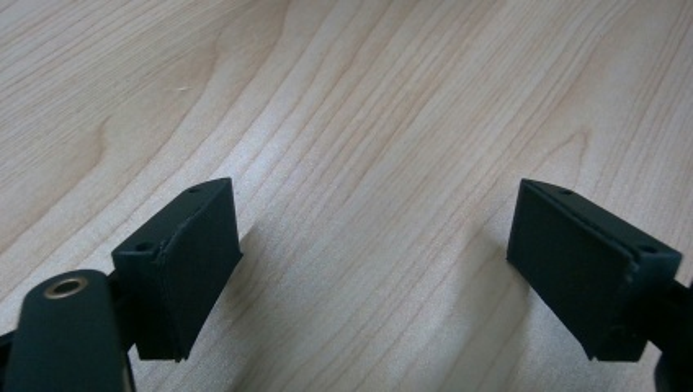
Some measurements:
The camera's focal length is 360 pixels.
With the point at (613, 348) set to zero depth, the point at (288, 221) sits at 40 millimeters.
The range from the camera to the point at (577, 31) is 143 millimeters.
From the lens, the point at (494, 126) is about 122 millimeters away.
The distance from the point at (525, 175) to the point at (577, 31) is 77 millimeters.
